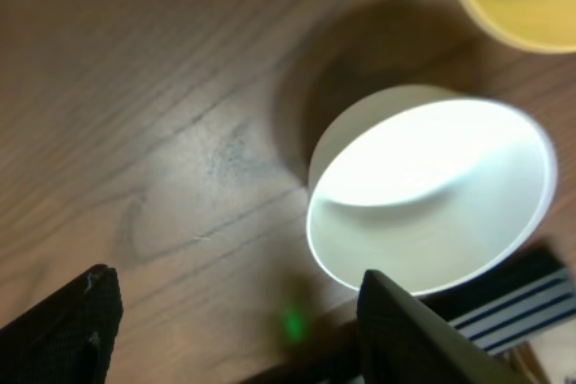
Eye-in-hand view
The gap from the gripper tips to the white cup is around 19 cm.
